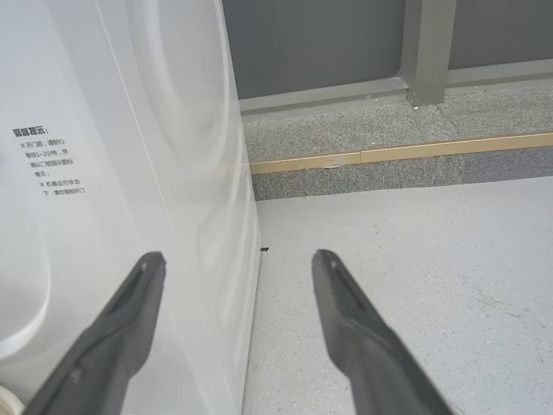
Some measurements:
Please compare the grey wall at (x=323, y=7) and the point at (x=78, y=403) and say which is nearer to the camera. The point at (x=78, y=403), I think.
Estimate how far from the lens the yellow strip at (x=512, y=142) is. Its depth is about 0.91 m.
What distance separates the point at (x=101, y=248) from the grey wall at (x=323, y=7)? Somewhere around 0.94 m.
